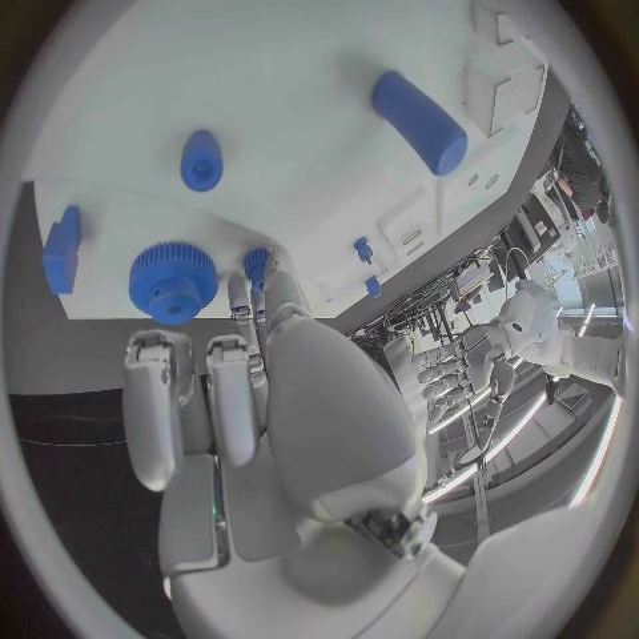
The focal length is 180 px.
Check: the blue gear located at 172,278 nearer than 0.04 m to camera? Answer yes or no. No
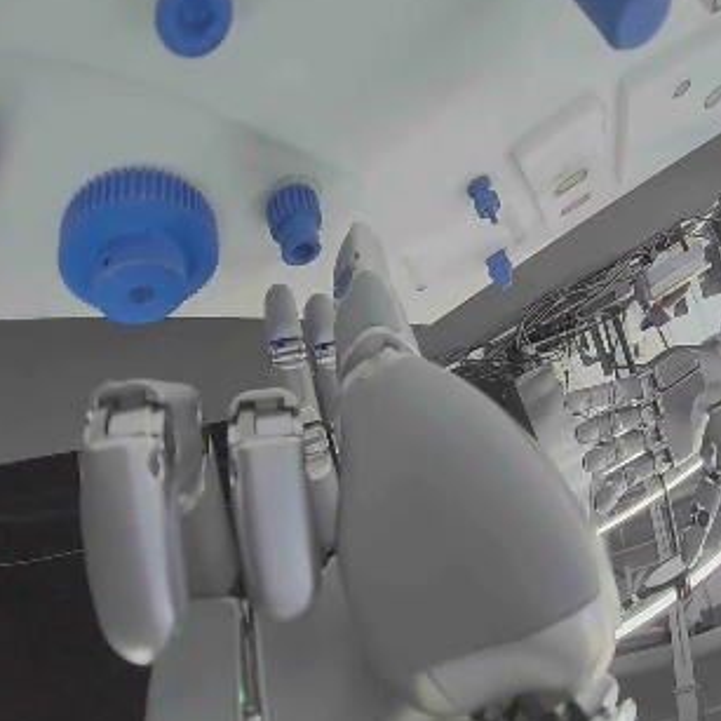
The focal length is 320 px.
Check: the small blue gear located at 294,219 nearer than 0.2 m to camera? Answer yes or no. Yes
